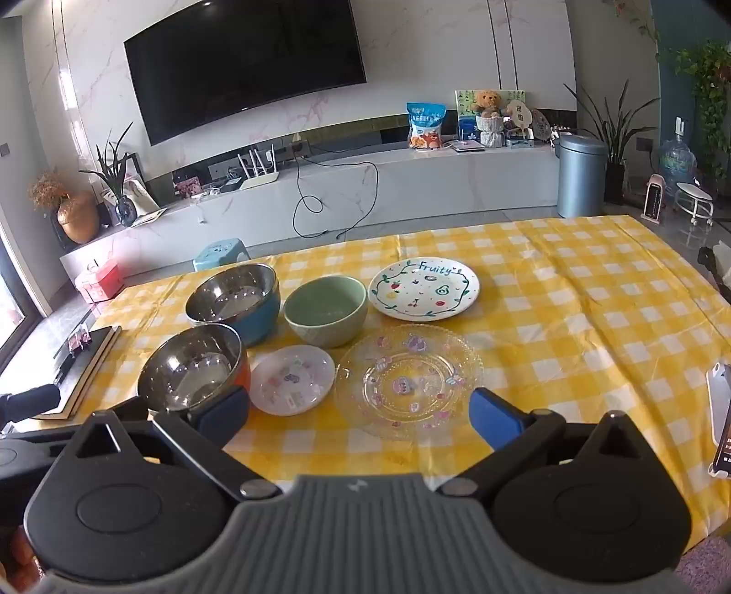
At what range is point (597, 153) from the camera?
3.568 ft

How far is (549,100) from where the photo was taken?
135.2 centimetres

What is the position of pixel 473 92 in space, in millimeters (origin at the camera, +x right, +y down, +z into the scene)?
(550, -1049, 1366)

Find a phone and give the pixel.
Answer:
[721, 411]

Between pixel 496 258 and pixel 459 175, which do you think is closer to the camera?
pixel 496 258

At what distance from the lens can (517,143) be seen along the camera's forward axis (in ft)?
4.58

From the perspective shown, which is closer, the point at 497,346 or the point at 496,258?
the point at 497,346

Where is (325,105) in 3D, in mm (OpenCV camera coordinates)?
(-170, -983, 1452)

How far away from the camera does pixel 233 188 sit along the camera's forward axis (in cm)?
153.5

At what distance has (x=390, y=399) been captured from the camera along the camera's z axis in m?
0.31

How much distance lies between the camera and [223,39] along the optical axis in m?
1.13

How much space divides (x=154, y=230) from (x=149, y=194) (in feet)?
0.83

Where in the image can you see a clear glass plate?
(409, 379)

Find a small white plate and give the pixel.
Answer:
[293,384]

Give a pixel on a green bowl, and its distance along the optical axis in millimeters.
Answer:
(325, 311), 409 millimeters

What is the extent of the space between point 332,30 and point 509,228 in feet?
4.27

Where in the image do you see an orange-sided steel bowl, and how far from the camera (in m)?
(192, 366), 0.331 m

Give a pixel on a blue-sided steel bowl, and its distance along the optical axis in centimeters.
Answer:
(234, 295), 42.7 centimeters

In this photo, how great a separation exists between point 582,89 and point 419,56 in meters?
0.92

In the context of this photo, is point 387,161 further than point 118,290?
No

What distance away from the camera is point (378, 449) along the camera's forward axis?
0.900 ft

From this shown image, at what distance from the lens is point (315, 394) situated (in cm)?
33.1

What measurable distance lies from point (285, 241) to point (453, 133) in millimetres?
1006
